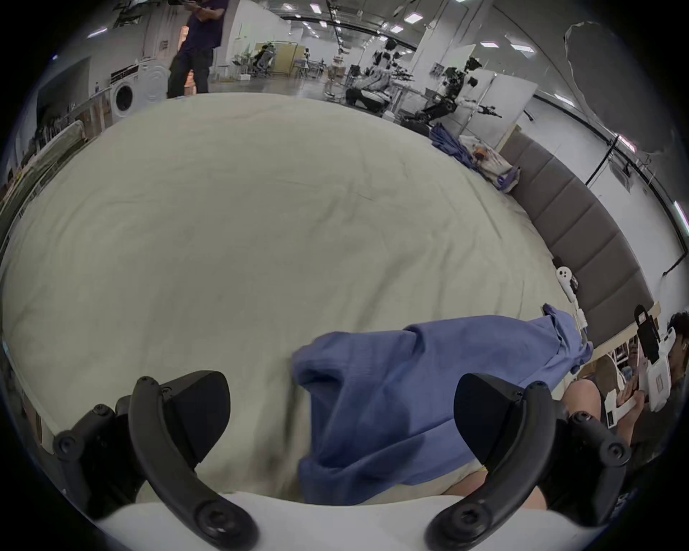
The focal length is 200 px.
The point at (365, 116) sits 68.8 cm from the camera.
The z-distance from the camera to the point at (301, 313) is 15.9 cm.
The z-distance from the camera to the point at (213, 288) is 14.6 cm.
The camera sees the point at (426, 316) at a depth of 19.5 cm.
